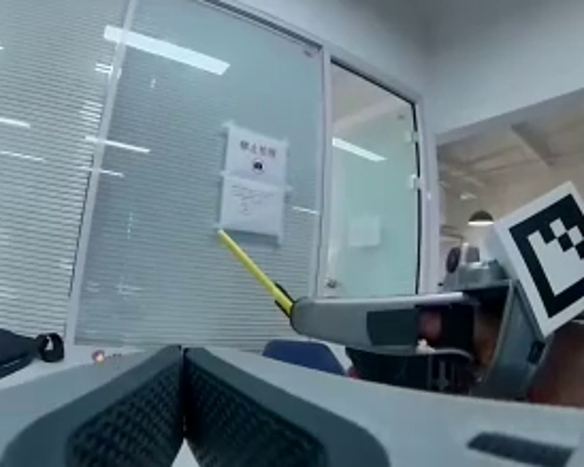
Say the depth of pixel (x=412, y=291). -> 2161 millimeters
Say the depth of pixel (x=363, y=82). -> 1972 millimeters
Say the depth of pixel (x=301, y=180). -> 1558 millimeters
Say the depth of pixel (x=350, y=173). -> 1817 millimeters
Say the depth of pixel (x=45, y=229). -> 869 millimeters
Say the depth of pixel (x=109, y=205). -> 1014 millimeters
